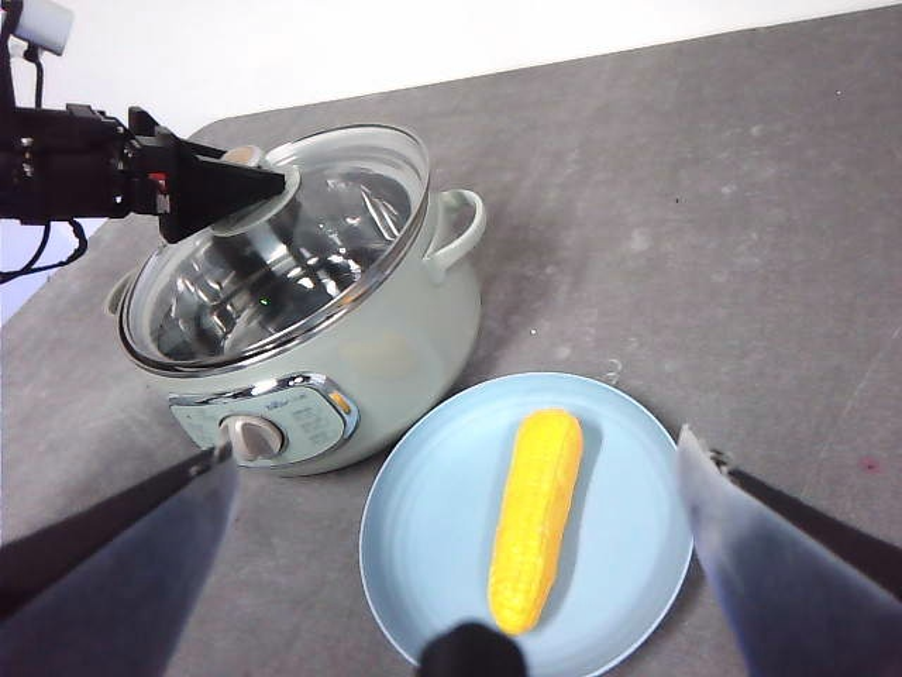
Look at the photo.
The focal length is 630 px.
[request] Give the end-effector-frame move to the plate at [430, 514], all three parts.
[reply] Left 0.020 m; down 0.184 m; forward 0.228 m
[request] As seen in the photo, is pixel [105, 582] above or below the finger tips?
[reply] Below
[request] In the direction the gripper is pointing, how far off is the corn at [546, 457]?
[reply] 0.206 m
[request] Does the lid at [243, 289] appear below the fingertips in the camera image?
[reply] No
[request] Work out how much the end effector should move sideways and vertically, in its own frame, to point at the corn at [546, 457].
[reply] Right 0.050 m; down 0.129 m
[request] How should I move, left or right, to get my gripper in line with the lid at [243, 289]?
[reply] Left
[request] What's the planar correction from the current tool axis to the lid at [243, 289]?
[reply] Left 0.182 m; down 0.084 m
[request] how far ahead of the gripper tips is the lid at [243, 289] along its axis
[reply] 0.396 m
